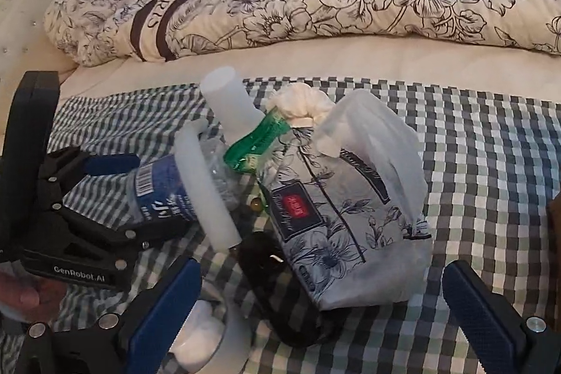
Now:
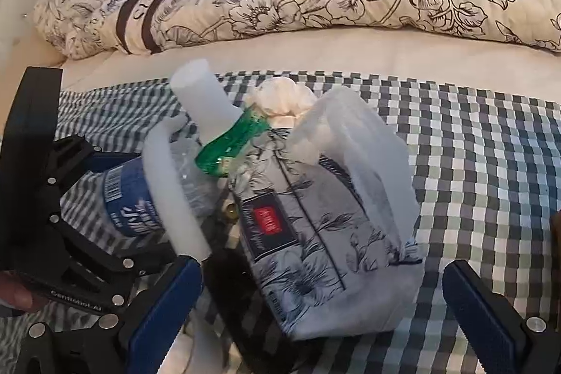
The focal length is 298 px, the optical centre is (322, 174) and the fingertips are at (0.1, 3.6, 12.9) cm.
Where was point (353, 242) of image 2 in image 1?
[371, 222]
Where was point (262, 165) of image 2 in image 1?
[288, 159]
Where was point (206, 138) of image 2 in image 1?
[233, 138]
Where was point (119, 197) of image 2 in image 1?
[151, 192]
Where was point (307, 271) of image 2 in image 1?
[333, 248]
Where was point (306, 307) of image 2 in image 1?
[332, 279]
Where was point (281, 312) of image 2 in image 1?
[311, 283]
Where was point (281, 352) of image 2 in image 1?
[305, 329]
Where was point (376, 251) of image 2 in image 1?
[391, 230]
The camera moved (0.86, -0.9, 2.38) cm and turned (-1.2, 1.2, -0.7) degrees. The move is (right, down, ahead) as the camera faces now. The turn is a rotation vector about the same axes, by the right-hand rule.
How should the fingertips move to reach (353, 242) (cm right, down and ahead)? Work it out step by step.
Same point in image 1: (371, 222)
Lens distortion: small
Without the rotation = (371, 222) rotated by (1.2, -1.2, 0.7) degrees = (364, 216)
Parallax in y = 216 - 242 = -26 px
Pixels from centre = 216 - 174 = 42 px
Depth = (focal length × move down - pixels from centre × move ahead) / parallax = (298 × (-0.9) - 42 × 2.38) / (-26) = (-268.2 - 99.96) / (-26) = -368.16 / (-26) = 14.2 cm
Right of the camera = (x - centre x) × depth / focal length = (353 - 322) × 14.2 / 298 = 1.5 cm
Down from the camera = (y - centre y) × depth / focal length = (242 - 174) × 14.2 / 298 = 3.2 cm
Offset = (right, down, depth) - fingertips = (1.5, 3.2, 14.2) - (0.1, 3.6, 12.9) = (1.4, -0.4, 1.3) cm
Would the fingertips close on that exact spot? maybe
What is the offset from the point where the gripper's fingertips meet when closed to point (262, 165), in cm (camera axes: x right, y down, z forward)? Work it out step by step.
Same point in image 1: (288, 159)
Lens distortion: small
Without the rotation = (288, 159) rotated by (1.2, -1.2, 0.7) degrees = (282, 152)
Parallax in x = 282 - 262 = 20 px
Pixels from centre = 282 - 322 = -40 px
Depth = (focal length × move right - pixels from centre × move ahead) / parallax = (298 × 0.86 - (-40) × 2.38) / 20 = (256.28 - (-95.2)) / 20 = 351.48 / 20 = 17.6 cm
Right of the camera = (x - centre x) × depth / focal length = (262 - 322) × 17.6 / 298 = -3.5 cm
Down from the camera = (y - centre y) × depth / focal length = (165 - 174) × 17.6 / 298 = -0.5 cm
Offset = (right, down, depth) - fingertips = (-3.5, -0.5, 17.6) - (0.1, 3.6, 12.9) = (-3.6, -4.1, 4.7) cm
Would the fingertips close on that exact spot? no
